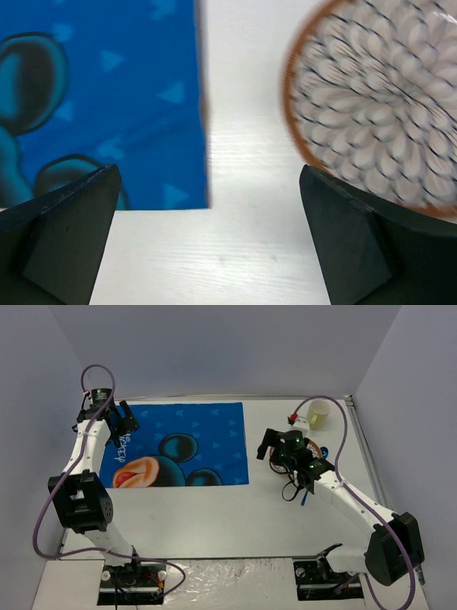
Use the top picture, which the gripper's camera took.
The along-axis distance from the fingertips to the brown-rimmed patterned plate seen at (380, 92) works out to 5 in.
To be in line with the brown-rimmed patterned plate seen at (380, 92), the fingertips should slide 6 in to the right.
